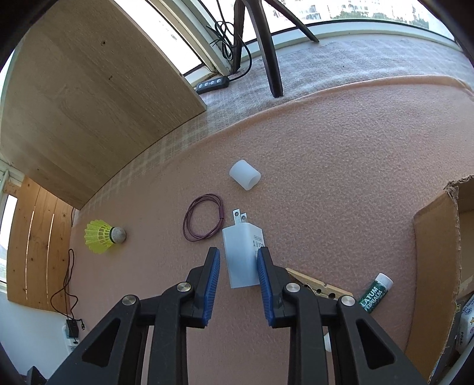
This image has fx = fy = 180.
Input: What's the white cylinder at column 244, row 174's width, in metres? Round it.
Output: 0.02 m
Input: Depth reading at the yellow shuttlecock, in metres? Round it.
Output: 0.24 m
Input: What's the camera's distance to the white cylinder at column 244, row 174, in metres? Round it.
Output: 0.18 m
Input: Let me know the depth of the white AC adapter at column 242, row 238. Report lengths in metres. Round it.
Output: 0.13 m
